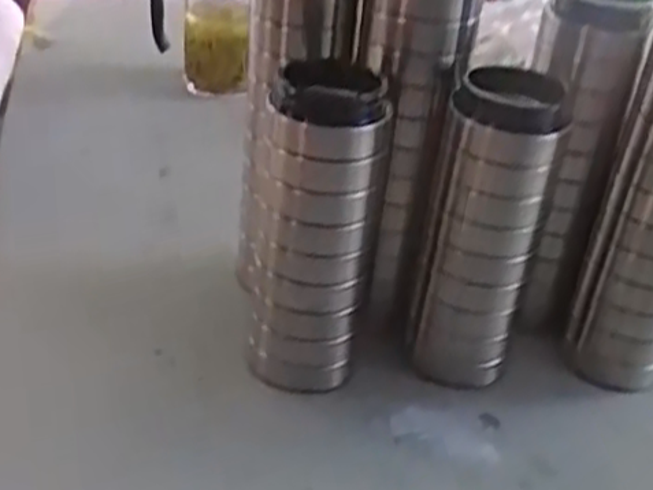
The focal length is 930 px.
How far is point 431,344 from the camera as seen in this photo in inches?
22.82

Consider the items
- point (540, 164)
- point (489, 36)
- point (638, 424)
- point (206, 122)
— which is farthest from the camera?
point (489, 36)

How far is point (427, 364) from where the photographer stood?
58.6 cm

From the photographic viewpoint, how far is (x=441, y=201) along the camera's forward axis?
53.9cm

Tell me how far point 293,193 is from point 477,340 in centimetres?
14.8

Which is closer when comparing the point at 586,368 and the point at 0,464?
the point at 0,464

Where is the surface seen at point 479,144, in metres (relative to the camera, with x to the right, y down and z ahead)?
(0.083, -0.054, 0.506)

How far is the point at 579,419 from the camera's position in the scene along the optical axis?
560 mm

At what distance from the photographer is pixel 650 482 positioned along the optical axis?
1.700 feet

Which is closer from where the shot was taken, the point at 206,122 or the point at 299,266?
the point at 299,266

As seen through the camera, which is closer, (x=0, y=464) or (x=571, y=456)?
(x=0, y=464)

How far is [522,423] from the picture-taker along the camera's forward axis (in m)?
0.556

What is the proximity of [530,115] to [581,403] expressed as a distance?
0.188m

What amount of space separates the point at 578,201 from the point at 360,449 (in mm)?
209

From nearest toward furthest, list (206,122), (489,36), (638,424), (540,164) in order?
(540,164), (638,424), (206,122), (489,36)

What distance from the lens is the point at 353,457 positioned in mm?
511

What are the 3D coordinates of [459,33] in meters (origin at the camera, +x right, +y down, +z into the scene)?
(0.074, -0.118, 0.523)

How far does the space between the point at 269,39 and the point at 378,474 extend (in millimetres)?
257

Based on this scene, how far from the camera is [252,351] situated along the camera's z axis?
0.584m

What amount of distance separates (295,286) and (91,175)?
45.6 cm

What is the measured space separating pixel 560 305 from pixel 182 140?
0.439 metres

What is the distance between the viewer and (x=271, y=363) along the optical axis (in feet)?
1.847

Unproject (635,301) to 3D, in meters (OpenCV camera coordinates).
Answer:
(0.189, 0.035, 0.576)
